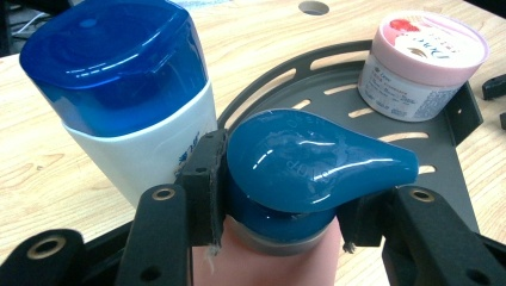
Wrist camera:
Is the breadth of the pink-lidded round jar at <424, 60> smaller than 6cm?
No.
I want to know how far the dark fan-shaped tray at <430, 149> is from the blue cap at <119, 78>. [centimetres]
Around 27.9cm.
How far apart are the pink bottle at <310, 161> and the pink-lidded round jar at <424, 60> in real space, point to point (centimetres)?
Around 21.3cm.
